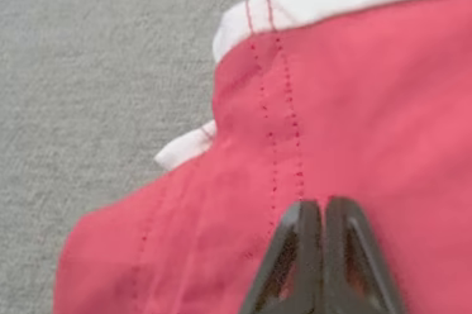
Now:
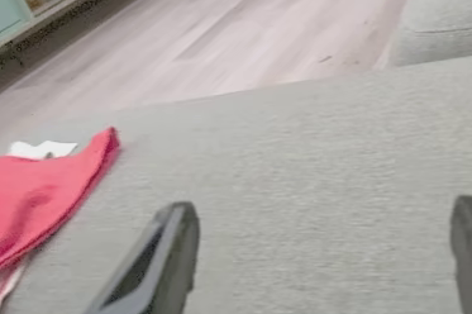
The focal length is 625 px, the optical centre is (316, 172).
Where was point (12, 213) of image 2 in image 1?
out of view
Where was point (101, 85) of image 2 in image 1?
out of view
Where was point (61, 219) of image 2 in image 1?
out of view
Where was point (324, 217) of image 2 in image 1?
out of view
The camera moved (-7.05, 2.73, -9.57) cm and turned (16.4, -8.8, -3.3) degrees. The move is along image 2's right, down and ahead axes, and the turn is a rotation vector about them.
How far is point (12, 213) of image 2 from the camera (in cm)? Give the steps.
In image 1: out of view, so can't triangulate
Estimated depth ≈ 34.5 cm
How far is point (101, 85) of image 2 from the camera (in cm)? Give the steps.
In image 1: out of view, so can't triangulate
Estimated depth ≈ 188.9 cm
